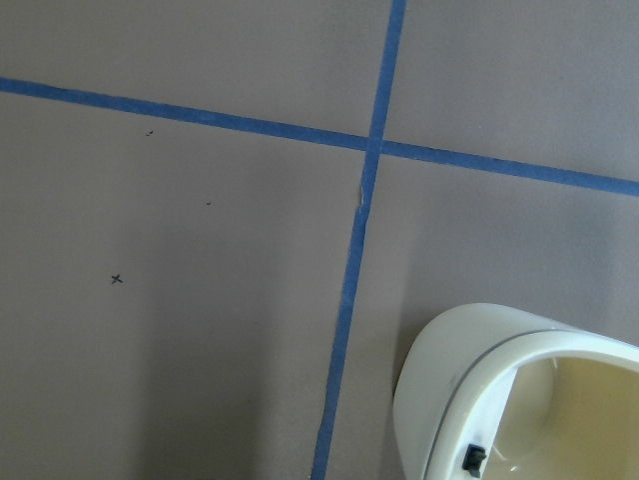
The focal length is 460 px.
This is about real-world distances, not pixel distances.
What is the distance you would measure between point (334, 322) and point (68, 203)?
20.9 cm

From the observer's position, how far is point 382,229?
1.086 feet

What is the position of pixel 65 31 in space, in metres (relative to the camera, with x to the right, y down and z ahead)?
(-0.183, -0.148, 0.329)

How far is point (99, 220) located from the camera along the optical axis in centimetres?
33.1

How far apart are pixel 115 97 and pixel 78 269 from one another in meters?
0.126

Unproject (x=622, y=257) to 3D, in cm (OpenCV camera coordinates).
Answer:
(21.7, 1.4, 33.2)

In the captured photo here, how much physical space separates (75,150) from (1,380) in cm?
17.5

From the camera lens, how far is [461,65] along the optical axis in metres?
0.329

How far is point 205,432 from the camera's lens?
333mm

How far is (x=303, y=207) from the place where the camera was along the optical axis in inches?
13.02

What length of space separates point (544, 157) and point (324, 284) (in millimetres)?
181

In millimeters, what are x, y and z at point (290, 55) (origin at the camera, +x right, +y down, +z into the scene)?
(-22, -130, 329)

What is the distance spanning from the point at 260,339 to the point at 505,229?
0.193 metres

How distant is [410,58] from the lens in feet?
1.081

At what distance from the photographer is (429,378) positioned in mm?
250

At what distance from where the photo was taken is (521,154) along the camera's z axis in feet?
1.082

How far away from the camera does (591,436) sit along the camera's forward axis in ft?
0.990

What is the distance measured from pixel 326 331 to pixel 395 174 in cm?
12.3
